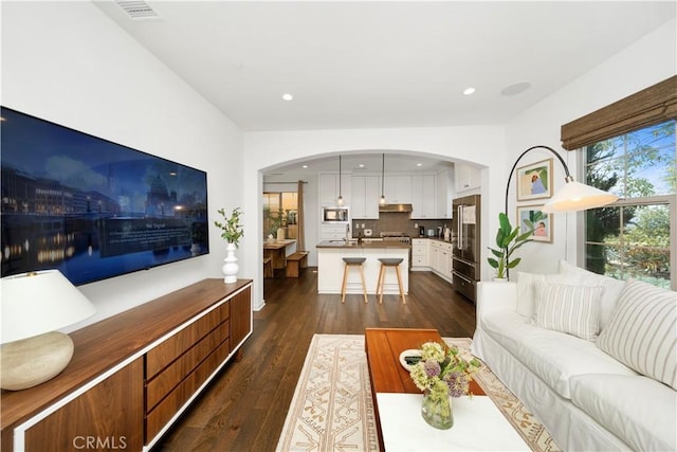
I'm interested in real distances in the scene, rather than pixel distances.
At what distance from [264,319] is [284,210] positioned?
4.27 meters

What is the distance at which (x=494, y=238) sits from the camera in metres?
3.66

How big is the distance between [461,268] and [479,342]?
89.9 inches

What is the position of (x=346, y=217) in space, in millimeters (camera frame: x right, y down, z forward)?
(228, -243, 6910)

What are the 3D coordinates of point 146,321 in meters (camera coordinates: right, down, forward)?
(-1.27, 0.63, 1.59)

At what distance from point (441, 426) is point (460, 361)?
30 cm

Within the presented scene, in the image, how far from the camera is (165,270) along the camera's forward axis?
7.13 ft

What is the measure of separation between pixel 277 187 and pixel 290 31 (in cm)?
561

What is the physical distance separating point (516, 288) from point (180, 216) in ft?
10.5

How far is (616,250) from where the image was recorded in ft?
7.27

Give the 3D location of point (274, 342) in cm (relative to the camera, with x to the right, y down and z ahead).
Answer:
(-73, 133, 276)

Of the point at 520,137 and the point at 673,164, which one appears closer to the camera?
the point at 673,164

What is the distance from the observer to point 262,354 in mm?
2525

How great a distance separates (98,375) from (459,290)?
4856 millimetres

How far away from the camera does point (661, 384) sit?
125 cm

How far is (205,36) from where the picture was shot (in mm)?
1842

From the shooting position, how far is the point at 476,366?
1.12 metres

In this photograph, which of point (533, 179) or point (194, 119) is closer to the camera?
point (194, 119)

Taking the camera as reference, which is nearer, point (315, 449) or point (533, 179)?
point (315, 449)

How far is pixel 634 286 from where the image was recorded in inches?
63.1

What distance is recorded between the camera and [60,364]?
1011 mm

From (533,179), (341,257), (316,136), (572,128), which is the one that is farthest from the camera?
(341,257)

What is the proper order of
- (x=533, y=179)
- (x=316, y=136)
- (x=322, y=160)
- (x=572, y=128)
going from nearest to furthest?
(x=572, y=128)
(x=533, y=179)
(x=316, y=136)
(x=322, y=160)
